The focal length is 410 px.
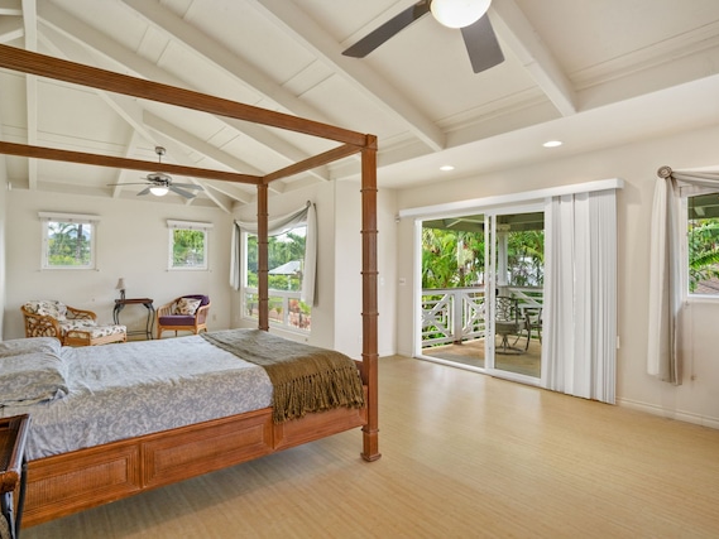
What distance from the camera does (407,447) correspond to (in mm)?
2962

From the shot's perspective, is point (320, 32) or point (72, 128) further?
point (72, 128)

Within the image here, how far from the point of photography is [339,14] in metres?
2.82

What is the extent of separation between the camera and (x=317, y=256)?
5643mm

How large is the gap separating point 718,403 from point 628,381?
62cm

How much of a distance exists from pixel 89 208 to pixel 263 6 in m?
5.67

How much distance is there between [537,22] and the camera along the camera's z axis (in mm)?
2625

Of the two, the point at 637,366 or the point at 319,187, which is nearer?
the point at 637,366

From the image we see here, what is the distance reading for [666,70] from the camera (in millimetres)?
2641

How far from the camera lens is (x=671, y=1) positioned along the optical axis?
234cm

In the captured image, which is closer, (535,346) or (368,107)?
(368,107)

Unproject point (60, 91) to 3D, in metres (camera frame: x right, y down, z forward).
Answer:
(-3.43, -2.04, 4.58)

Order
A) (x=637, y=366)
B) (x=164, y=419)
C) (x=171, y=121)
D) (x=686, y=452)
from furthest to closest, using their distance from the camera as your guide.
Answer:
(x=171, y=121) → (x=637, y=366) → (x=686, y=452) → (x=164, y=419)

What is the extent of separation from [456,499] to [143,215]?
22.8 feet

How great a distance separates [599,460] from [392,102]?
3.10 meters

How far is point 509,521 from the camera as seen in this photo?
2.12 metres

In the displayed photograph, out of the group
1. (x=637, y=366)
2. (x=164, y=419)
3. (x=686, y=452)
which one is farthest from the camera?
(x=637, y=366)

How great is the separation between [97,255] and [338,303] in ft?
14.5

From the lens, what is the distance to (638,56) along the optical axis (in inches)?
106

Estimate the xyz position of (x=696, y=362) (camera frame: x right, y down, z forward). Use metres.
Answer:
(2.80, 0.78, 3.46)

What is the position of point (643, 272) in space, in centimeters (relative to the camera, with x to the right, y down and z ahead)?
(254, 2, 372)

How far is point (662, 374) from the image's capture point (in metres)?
3.50

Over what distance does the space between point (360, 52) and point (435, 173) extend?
2.86 metres
